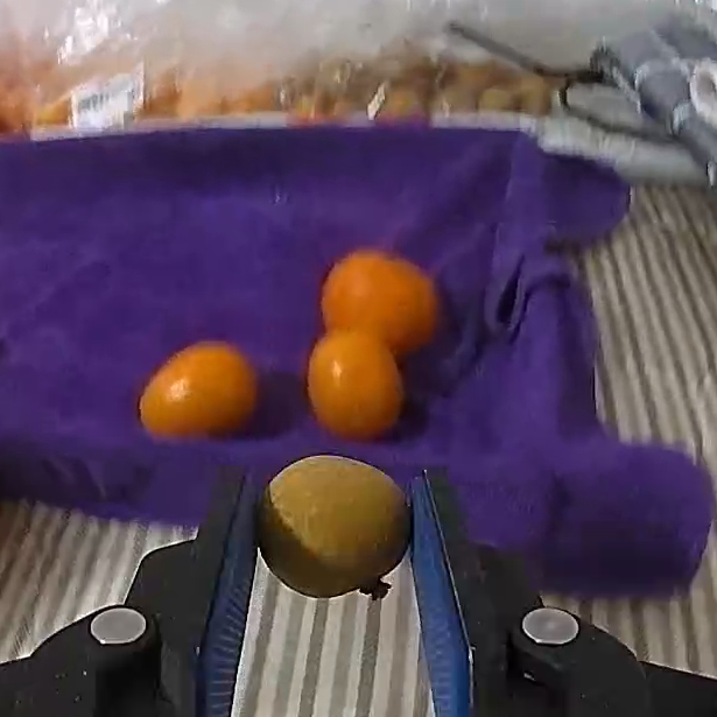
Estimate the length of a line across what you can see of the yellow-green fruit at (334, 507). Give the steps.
Real size ≈ 2.3 cm
Opposite edges: (334, 457), (334, 597)
Size in the image = 597 − 457 = 140 px
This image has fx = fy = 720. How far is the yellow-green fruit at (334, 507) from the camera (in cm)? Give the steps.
Distance = focal length × real size / size in the image = 720 × 2.3 / 140 = 11.8 cm
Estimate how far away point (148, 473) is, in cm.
21.6
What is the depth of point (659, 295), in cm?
29.1
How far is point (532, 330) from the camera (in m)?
0.237
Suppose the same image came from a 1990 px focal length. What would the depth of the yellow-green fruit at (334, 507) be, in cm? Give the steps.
Distance = focal length × real size / size in the image = 1990 × 2.3 / 140 = 32.7 cm
